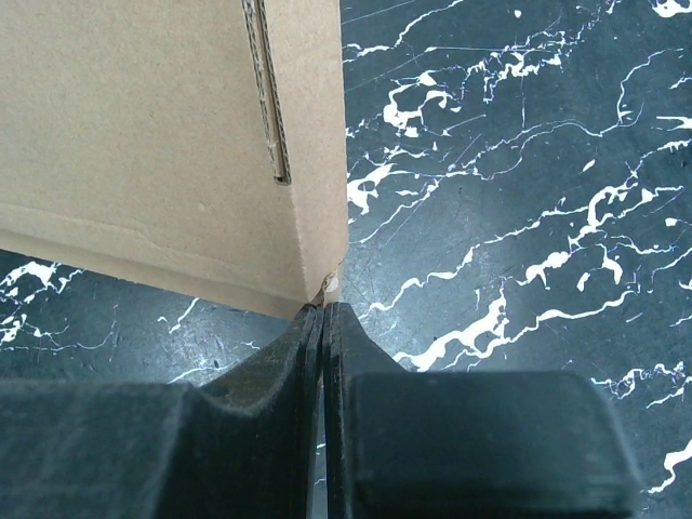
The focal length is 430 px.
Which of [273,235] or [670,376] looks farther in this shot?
[670,376]

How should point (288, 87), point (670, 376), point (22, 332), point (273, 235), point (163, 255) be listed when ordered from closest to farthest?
point (288, 87), point (273, 235), point (163, 255), point (22, 332), point (670, 376)

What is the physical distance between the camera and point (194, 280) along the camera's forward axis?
0.152 meters

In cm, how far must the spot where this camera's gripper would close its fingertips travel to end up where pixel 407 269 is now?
9.4

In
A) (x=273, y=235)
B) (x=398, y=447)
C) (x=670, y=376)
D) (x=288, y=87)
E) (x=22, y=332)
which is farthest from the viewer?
(x=670, y=376)

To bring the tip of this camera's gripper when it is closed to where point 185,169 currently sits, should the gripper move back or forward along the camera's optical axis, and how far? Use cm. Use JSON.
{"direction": "back", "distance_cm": 2.9}

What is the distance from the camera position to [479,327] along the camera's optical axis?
0.763 feet

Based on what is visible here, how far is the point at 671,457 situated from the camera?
0.765 feet

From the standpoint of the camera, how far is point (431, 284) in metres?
0.233

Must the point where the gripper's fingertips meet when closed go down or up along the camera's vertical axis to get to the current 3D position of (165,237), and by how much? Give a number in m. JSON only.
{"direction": "up", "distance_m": 0.025}

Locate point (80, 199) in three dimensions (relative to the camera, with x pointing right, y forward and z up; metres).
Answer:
(-0.090, 0.143, 0.022)

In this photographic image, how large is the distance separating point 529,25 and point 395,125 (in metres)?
0.108

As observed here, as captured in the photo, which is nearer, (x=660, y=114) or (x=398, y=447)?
(x=398, y=447)

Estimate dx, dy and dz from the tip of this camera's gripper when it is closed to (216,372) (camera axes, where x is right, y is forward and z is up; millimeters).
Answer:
(-59, 69, -39)

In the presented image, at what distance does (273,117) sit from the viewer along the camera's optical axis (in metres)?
0.101

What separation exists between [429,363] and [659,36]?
250mm

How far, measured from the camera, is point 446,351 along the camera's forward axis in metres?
0.229

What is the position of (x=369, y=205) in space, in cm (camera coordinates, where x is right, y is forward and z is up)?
(1.2, 23.5, 3.2)

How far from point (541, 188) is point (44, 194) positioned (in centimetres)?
24.0

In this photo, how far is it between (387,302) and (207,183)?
13.3 cm

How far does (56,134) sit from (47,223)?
0.143 feet

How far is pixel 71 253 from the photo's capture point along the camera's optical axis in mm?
167

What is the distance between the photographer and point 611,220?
0.246m

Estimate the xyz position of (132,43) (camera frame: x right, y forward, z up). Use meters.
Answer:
(-0.053, 0.103, 0.054)

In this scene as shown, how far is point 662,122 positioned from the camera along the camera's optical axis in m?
0.256

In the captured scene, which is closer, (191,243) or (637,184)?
(191,243)

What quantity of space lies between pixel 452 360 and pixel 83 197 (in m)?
0.185
